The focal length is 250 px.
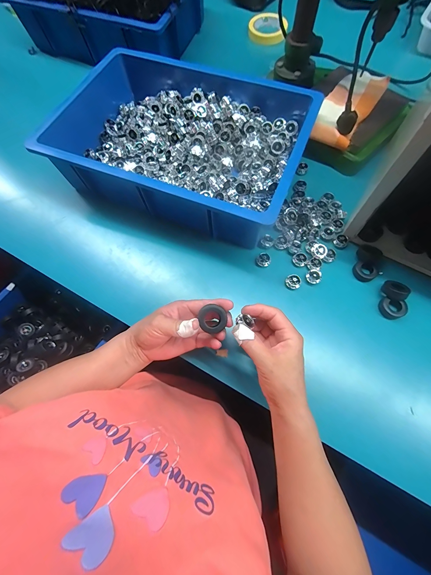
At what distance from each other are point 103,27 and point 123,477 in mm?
915

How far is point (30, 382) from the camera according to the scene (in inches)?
13.28

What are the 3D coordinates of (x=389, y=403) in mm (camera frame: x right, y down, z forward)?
(253, 170, 363)

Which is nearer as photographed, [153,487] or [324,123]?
[153,487]

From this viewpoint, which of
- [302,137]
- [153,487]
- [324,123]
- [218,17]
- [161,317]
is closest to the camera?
[153,487]

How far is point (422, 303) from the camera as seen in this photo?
426 mm

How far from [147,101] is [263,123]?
25.0 centimetres

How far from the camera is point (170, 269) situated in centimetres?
44.9

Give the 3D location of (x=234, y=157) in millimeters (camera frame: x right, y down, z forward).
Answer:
(40, -271, 518)

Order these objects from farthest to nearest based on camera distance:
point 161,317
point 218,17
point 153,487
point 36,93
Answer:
point 36,93 > point 218,17 > point 161,317 > point 153,487

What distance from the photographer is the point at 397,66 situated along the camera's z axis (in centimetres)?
74.6

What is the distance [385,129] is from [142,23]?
0.597 m

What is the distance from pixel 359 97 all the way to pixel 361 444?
2.149 ft

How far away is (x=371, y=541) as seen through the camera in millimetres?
628

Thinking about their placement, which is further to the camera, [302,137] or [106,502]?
[302,137]

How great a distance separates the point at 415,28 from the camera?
2.388 ft

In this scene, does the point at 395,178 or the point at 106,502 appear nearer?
the point at 106,502

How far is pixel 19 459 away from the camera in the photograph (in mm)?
191

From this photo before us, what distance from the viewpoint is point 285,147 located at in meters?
0.488

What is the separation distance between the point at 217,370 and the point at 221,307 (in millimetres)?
124

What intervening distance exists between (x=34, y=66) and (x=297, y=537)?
128.3 centimetres

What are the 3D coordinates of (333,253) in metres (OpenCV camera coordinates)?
(0.213, -0.062, 0.450)

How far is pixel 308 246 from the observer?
459 mm
